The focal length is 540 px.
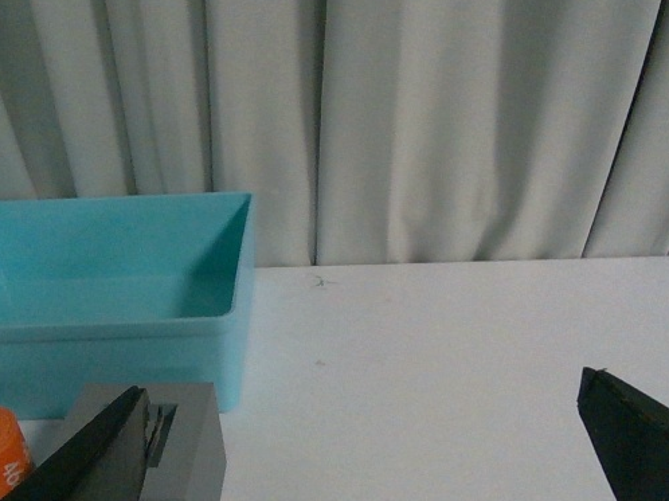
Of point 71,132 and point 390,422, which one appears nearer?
point 390,422

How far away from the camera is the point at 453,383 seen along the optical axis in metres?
0.474

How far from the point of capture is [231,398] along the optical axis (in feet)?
1.413

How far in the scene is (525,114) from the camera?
569 mm

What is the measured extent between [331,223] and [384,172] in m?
0.087

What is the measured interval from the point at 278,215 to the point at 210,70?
0.571ft

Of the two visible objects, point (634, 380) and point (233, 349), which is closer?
point (233, 349)

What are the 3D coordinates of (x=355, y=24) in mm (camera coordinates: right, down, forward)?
(18, -208, 501)

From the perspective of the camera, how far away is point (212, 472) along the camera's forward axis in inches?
13.52

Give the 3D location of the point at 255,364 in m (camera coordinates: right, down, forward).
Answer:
(-0.073, 0.106, 0.489)

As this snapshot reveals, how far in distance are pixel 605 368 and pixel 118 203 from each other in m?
0.509

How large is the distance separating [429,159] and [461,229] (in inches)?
3.89

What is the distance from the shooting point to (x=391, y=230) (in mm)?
627

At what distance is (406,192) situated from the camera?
0.608m

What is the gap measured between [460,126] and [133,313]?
39.5cm

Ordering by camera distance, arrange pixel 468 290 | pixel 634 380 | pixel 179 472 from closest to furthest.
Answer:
1. pixel 179 472
2. pixel 634 380
3. pixel 468 290

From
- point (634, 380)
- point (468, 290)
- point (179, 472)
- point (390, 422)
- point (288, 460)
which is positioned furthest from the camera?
point (468, 290)

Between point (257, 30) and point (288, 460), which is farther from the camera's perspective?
point (257, 30)

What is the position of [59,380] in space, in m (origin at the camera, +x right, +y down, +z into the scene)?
(-0.215, 0.102, 0.401)

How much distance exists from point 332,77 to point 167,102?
0.165m

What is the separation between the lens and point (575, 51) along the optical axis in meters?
0.527

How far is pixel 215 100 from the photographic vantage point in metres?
0.534

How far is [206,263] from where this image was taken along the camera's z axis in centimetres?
60.8
